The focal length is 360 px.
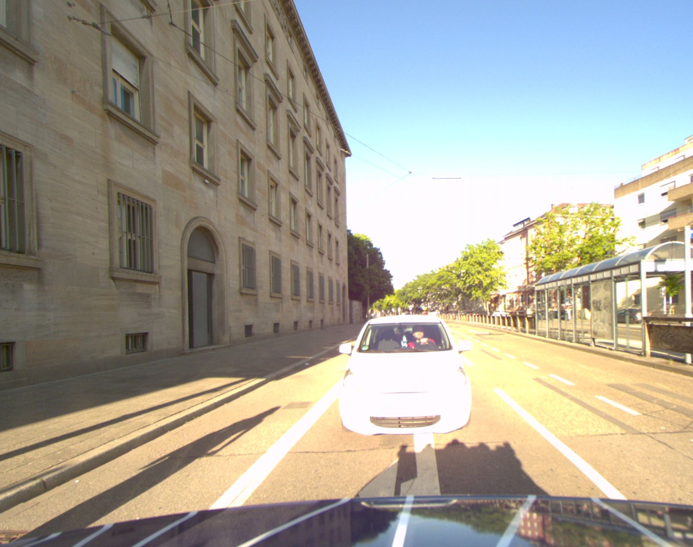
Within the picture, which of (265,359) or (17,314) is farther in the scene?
(265,359)

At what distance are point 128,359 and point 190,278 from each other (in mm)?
3930

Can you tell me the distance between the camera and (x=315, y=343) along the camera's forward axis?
708 inches

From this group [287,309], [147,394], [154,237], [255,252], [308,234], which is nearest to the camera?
[147,394]

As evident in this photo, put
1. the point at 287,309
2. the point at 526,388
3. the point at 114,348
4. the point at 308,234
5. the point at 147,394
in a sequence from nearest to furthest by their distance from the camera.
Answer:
the point at 526,388, the point at 147,394, the point at 114,348, the point at 287,309, the point at 308,234

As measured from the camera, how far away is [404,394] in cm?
388

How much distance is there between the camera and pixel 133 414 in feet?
20.8

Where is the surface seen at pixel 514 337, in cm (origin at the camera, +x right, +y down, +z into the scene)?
(911, 338, 1791)

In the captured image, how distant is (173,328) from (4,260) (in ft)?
15.7

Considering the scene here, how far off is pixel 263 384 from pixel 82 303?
4414mm

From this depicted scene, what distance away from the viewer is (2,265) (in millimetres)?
7778

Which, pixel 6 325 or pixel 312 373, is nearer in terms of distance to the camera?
pixel 6 325

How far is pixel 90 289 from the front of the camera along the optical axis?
9601 mm

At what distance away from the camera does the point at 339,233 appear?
3840 cm

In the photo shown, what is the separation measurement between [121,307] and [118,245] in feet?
5.10

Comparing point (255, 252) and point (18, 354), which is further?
point (255, 252)

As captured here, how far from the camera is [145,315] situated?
11.2m

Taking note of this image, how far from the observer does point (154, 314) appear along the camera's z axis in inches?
453

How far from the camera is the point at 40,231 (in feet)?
28.3

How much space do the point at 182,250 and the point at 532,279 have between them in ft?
182

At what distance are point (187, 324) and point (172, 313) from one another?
0.91 meters

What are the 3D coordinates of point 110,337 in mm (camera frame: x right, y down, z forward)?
(-5641, 1636, 9926)

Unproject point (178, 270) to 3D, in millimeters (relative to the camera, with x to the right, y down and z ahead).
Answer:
(-5165, -16, 12755)
